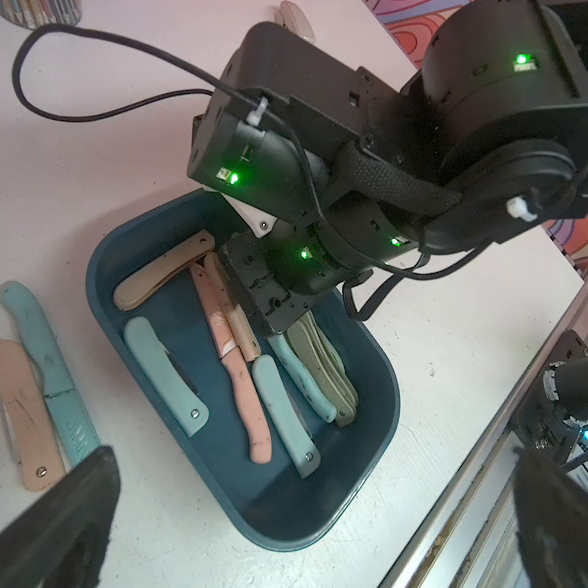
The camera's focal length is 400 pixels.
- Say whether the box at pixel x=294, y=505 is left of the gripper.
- yes
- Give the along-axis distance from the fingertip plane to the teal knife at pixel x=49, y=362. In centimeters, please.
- 14.9 cm
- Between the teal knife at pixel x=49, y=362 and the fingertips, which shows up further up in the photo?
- the teal knife at pixel x=49, y=362
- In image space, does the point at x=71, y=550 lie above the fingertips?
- no
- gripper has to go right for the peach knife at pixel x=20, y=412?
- no
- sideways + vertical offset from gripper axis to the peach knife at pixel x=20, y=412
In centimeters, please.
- 18.8 cm left, 12.0 cm down
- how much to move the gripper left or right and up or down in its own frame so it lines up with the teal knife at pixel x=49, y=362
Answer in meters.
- 0.181 m left, 0.104 m down
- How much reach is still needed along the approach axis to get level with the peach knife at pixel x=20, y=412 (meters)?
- 0.122 m
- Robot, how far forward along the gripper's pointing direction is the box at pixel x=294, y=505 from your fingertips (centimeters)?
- 11.5 cm
